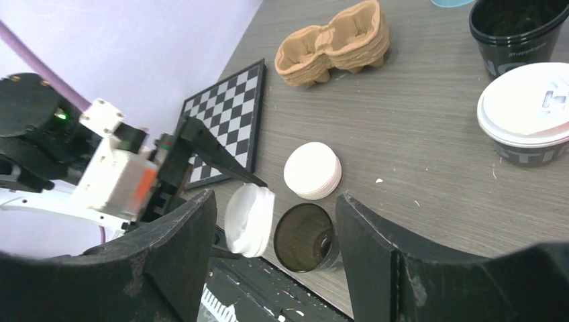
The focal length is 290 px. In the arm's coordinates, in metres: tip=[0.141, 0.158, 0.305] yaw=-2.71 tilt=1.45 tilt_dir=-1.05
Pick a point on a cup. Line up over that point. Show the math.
Cup: pixel (306, 244)
Spot straight below the gripper: (416, 280)
Offset right in the image ≈ -0.127 m
Offset up in the image ≈ 0.056 m
Image right, in the arm's axes = (cos(yaw), sin(yaw)) = (cos(-2.71), sin(-2.71)) = (-0.908, -0.418)
Image up, in the arm's axes = (-sin(yaw), cos(yaw)) = (0.418, -0.908)
Move = offset right * image right + offset up * image up = -0.127 * (-0.908, -0.418) + 0.056 * (0.418, -0.908) = (0.139, 0.002) m
New position = tip + move = (0.141, 0.158) + (0.139, 0.002) = (0.280, 0.160) m
Distance to move = sqrt(0.139^2 + 0.002^2) = 0.139 m
Lined up to begin with (within 0.02 m)? 0.139 >= 0.02, so no
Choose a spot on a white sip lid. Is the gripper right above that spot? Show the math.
White sip lid: pixel (251, 201)
Spot straight below the gripper: (416, 280)
Offset right in the image ≈ -0.096 m
Offset up in the image ≈ 0.057 m
Image right, in the arm's axes = (cos(yaw), sin(yaw)) = (cos(-2.71), sin(-2.71)) = (-0.908, -0.418)
Image up, in the arm's axes = (-sin(yaw), cos(yaw)) = (0.418, -0.908)
Move = offset right * image right + offset up * image up = -0.096 * (-0.908, -0.418) + 0.057 * (0.418, -0.908) = (0.111, -0.012) m
New position = tip + move = (0.141, 0.158) + (0.111, -0.012) = (0.252, 0.146) m
Distance to move = sqrt(0.111^2 + (-0.012)^2) = 0.112 m
Lined up (within 0.02 m)? 0.112 >= 0.02, so no
